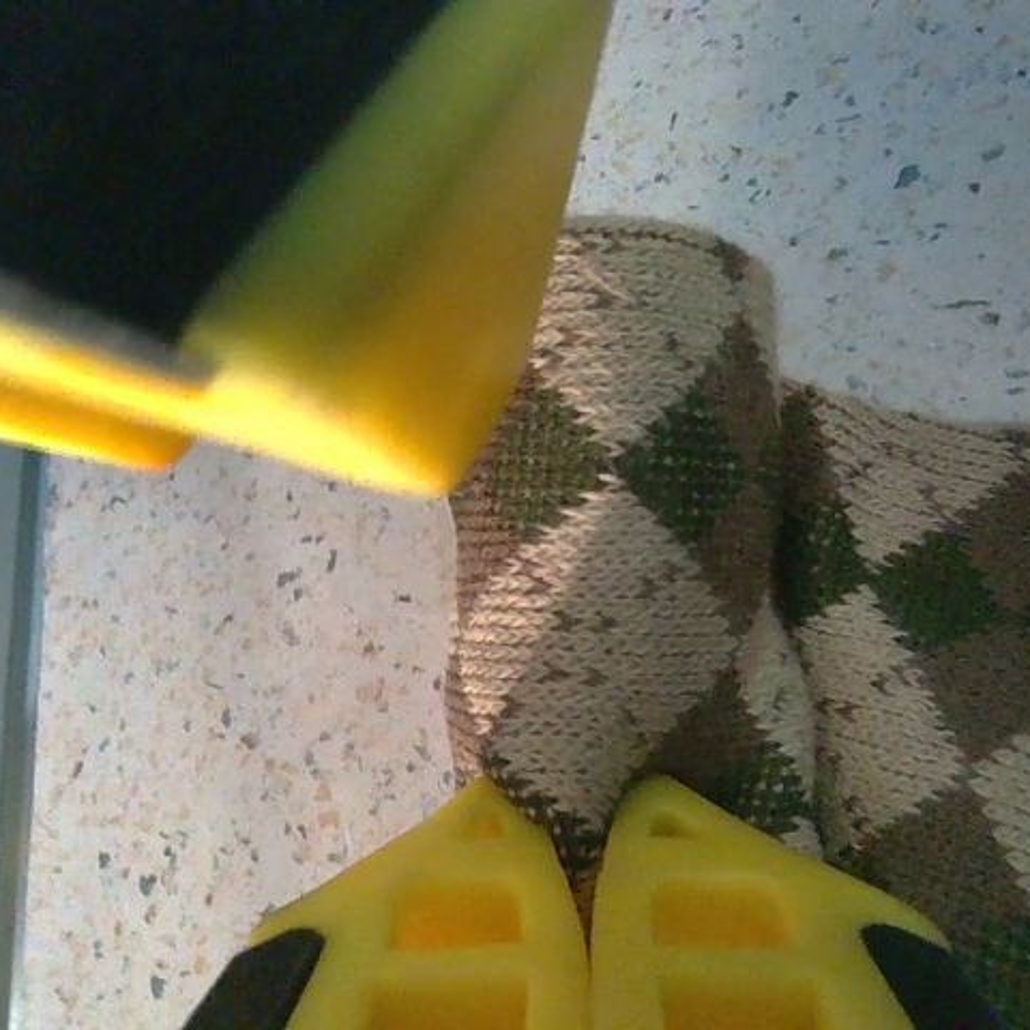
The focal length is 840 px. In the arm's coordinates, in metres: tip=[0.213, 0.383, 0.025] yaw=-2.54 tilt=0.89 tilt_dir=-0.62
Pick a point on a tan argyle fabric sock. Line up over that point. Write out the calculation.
Tan argyle fabric sock: at (955, 653)
Where the gripper would land: (657, 836)
Error right in the image ≈ 0.040 m
Error up in the image ≈ 0.020 m
Image right, in the arm's axes = (cos(yaw), sin(yaw)) = (cos(-2.54), sin(-2.54)) = (-0.824, -0.566)
Image up, in the arm's axes = (-sin(yaw), cos(yaw)) = (0.566, -0.824)
Move = error right × image right + error up × image up = 0.040 × (-0.824, -0.566) + 0.020 × (0.566, -0.824) = (-0.022, -0.039) m
New position = tip + move = (0.213, 0.383) + (-0.022, -0.039) = (0.191, 0.344) m
Distance to move = √((-0.022)² + (-0.039)²) = 0.045 m
Already lined up (within 0.02 m)? 0.045 ≥ 0.02, so no
